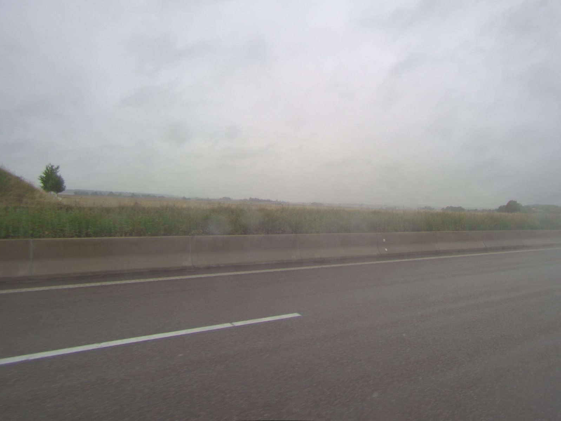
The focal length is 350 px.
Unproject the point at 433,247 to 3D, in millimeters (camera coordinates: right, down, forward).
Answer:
(6374, 1460, 14404)

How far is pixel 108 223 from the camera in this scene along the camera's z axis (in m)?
8.63

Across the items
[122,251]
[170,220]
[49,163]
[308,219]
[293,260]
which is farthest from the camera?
[49,163]

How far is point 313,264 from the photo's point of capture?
10.1 m

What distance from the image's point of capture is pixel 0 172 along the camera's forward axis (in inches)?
1327

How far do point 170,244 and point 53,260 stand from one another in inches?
101

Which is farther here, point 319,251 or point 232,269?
point 319,251

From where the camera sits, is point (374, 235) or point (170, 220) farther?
point (374, 235)

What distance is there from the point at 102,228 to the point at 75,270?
1.18 m

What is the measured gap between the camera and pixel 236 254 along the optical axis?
32.5 ft

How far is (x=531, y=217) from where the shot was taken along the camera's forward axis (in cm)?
2006

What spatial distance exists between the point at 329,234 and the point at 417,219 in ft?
16.6

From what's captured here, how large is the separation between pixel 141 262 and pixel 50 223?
224cm

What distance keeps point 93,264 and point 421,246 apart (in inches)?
465

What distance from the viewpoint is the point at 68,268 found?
7715 mm

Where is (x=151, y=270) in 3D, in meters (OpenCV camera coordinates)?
(-3.22, 1.43, 8.59)

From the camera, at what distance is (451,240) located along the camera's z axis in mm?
15285

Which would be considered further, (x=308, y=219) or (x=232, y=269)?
(x=308, y=219)

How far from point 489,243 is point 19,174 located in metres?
44.5

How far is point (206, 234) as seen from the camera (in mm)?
9589

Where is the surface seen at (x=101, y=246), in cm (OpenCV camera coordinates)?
(-426, 82, 820)

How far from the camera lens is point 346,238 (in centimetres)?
1220

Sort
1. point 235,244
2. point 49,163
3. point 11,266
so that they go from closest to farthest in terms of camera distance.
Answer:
point 11,266
point 235,244
point 49,163
